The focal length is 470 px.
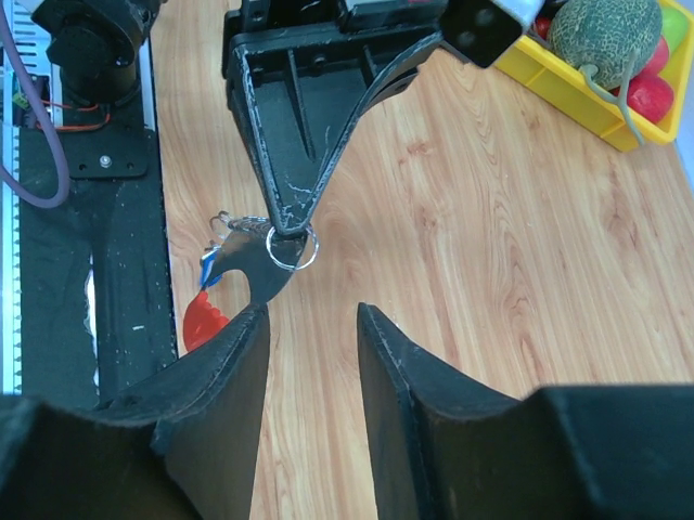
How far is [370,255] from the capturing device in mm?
482

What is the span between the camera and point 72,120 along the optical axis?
15.89 inches

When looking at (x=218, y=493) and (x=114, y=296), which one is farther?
(x=114, y=296)

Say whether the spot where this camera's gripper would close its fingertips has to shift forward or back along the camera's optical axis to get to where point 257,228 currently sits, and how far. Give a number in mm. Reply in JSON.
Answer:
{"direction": "forward", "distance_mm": 61}

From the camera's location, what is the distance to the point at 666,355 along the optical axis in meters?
0.579

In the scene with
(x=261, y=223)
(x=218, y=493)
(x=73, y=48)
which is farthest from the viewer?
(x=73, y=48)

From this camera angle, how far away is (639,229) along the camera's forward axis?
0.624 metres

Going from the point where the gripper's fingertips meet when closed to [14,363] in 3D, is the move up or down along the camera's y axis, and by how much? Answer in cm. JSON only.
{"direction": "down", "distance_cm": 6.4}

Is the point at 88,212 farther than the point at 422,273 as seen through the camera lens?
No

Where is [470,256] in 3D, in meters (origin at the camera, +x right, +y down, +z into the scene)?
(0.135, -0.004, 0.523)

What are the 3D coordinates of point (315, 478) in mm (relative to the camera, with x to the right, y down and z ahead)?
(-28, 191, 405)

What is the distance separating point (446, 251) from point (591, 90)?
269 millimetres

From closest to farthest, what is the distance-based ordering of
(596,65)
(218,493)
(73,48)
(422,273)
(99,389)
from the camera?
(218,493) → (73,48) → (99,389) → (422,273) → (596,65)

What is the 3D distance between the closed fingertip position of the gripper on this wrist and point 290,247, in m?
0.062

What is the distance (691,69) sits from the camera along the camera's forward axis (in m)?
0.691

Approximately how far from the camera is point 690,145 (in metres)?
0.696

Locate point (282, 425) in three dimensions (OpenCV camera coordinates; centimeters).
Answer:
(-5.7, 14.6, 40.7)

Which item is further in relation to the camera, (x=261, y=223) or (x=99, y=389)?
(x=99, y=389)

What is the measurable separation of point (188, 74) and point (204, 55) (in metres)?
0.030

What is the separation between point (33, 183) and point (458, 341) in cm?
42.7

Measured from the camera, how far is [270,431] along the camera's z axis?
40.2cm

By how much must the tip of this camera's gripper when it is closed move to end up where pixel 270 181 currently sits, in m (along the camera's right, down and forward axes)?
(-0.018, -0.051, 0.052)

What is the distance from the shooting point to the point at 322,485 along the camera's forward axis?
0.405 meters

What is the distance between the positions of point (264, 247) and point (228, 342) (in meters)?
0.105

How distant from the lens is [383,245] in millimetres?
490

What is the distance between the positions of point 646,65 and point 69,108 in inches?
26.48

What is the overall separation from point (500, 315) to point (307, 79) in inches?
15.07
